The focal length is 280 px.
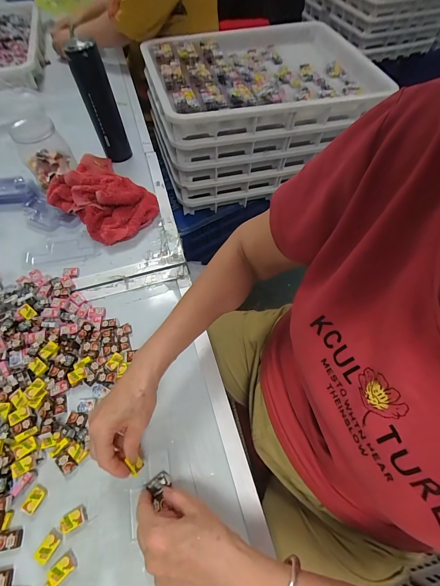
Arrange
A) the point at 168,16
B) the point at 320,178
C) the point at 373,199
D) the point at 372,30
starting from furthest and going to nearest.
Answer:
the point at 372,30 → the point at 168,16 → the point at 320,178 → the point at 373,199

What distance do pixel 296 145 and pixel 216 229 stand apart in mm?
340

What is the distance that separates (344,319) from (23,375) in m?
0.434

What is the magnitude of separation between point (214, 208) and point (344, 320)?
28.81 inches

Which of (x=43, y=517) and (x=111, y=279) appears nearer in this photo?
(x=43, y=517)

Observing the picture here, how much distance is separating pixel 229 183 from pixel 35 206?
1.637 ft

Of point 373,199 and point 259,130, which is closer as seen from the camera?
point 373,199

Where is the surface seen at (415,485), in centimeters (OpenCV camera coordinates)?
(13.8, 13.6, 20.0)

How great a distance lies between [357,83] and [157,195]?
2.233ft

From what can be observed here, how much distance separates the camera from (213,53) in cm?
82.7

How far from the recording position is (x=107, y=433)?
0.309 m

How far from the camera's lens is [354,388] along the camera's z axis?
0.240m

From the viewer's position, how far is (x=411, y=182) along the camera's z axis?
0.624 feet

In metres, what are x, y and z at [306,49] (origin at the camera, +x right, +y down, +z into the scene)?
(0.286, -0.808, 0.939)

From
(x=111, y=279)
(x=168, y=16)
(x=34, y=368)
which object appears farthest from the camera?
(x=168, y=16)

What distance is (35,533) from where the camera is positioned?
1.098ft

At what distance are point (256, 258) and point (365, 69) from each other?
2.788 feet

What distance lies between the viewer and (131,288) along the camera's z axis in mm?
509

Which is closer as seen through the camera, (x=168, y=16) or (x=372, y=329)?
(x=372, y=329)

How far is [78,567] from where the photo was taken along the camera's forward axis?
0.320 m

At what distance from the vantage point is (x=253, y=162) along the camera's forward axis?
795mm

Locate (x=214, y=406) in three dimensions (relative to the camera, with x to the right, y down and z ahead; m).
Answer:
(-0.008, 0.168, 0.417)

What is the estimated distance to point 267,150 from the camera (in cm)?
77.4
